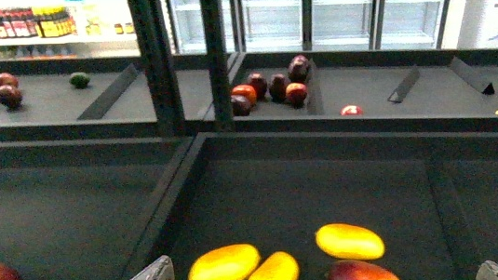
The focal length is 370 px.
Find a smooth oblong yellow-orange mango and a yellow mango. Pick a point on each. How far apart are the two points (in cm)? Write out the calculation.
Smooth oblong yellow-orange mango: pixel (344, 241), depth ≈ 63.9 cm
Yellow mango: pixel (224, 266), depth ≈ 59.3 cm
Difference across the image ≈ 20.1 cm
Depth difference = 63.9 - 59.3 = 4.6 cm
Total distance = √(difference across the image² + depth difference²) = √(20.1² + 4.6²) = 20.6 cm
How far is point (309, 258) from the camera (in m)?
0.656
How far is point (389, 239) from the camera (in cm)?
69.4
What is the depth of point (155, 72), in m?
0.818
